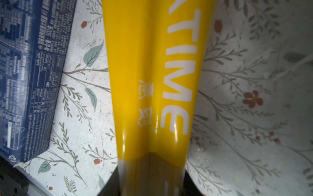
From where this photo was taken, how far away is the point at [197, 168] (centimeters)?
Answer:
10.9
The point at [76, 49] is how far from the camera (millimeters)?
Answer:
121
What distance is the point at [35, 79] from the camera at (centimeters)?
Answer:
10.8
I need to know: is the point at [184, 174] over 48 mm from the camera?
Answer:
Yes
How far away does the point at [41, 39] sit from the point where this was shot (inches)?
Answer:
3.9
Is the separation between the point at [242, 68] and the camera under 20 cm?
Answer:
Yes
